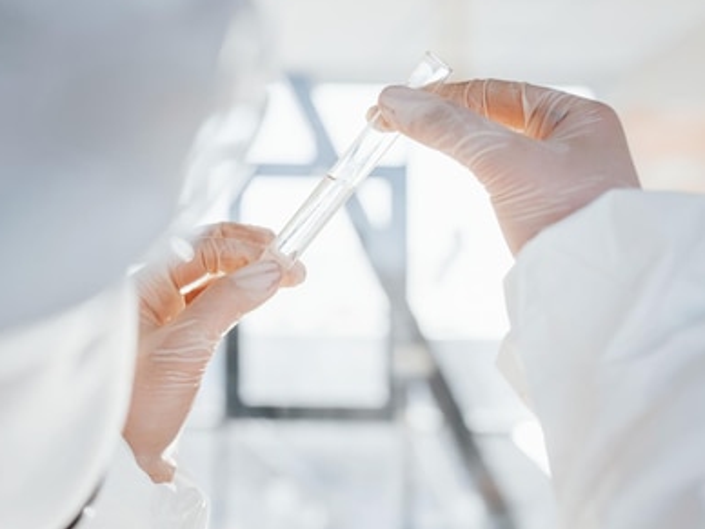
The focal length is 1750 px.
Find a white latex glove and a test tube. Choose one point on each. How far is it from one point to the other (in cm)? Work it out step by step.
White latex glove: at (520, 146), depth ≈ 79.7 cm
Test tube: at (349, 171), depth ≈ 86.5 cm
Gap in the image plane ≈ 7.1 cm
Depth gap = 86.5 − 79.7 = 6.8 cm
Total distance = √(gap in the image plane² + depth gap²) = √(7.1² + 6.8²) = 9.8 cm
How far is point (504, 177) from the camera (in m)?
0.791
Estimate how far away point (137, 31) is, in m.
0.481
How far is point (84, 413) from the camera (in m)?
0.520
